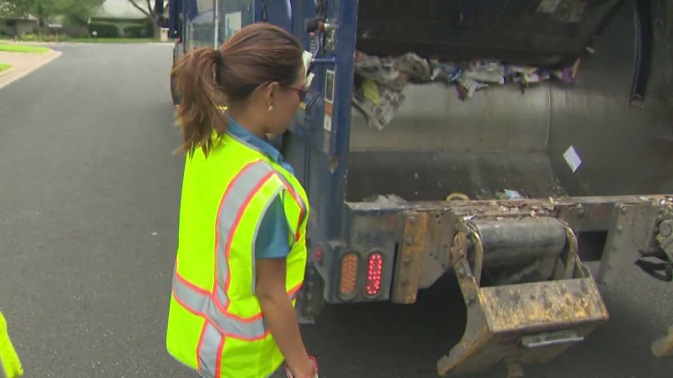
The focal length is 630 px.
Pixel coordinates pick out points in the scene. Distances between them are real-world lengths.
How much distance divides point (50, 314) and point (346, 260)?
2.11 metres

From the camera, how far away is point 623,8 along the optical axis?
3.87 m

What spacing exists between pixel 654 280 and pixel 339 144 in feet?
10.4

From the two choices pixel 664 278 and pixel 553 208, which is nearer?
pixel 553 208

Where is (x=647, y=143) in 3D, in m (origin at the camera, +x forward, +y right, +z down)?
(3.73, 1.85, -0.27)

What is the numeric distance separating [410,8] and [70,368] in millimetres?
2775

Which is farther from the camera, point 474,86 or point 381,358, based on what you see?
point 474,86

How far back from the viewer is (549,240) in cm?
262

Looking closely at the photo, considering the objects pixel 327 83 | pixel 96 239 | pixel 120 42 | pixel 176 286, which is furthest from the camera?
pixel 120 42

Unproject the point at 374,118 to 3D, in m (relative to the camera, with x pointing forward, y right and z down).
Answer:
(3.94, 0.24, -0.44)

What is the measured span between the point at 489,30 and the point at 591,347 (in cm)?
202

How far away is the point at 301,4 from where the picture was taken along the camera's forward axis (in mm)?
3025

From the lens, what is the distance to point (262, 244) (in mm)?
1528

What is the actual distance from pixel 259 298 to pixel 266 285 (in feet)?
0.15

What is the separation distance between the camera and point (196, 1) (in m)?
6.75

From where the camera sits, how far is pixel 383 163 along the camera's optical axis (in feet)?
13.3

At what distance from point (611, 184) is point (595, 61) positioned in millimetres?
857

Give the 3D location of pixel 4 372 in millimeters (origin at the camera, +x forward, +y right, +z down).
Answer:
(1946, -1032, 572)

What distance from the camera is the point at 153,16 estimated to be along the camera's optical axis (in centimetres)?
912

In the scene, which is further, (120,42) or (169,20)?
(120,42)

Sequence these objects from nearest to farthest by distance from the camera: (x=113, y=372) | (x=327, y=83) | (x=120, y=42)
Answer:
1. (x=327, y=83)
2. (x=113, y=372)
3. (x=120, y=42)

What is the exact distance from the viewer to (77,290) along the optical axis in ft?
13.4

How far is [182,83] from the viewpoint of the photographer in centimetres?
159
